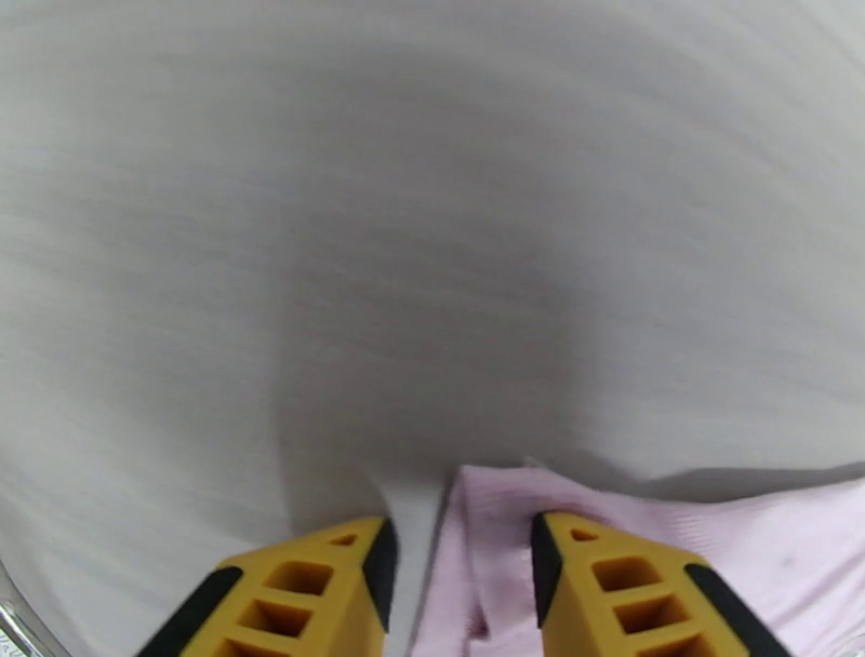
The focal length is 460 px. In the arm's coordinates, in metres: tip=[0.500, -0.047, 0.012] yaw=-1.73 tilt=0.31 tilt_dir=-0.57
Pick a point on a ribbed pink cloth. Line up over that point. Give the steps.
Ribbed pink cloth: at (788, 550)
Spot straight below the gripper: (461, 539)
Gap right in the picture ≈ 0.127 m
Gap up in the picture ≈ -0.043 m
Picture right, in the arm's axes = (cos(yaw), sin(yaw)) = (cos(-1.73), sin(-1.73)) = (-0.159, -0.987)
Picture up, in the arm's axes = (-sin(yaw), cos(yaw)) = (0.987, -0.159)
Move = gap right × picture right + gap up × picture up = 0.127 × (-0.159, -0.987) + (-0.043) × (0.987, -0.159) = (-0.063, -0.119) m
New position = tip + move = (0.500, -0.047) + (-0.063, -0.119) = (0.437, -0.166) m
Distance to move = √((-0.063)² + (-0.119)²) = 0.135 m
Lined up before moving (within 0.02 m)? 0.135 ≥ 0.02, so no
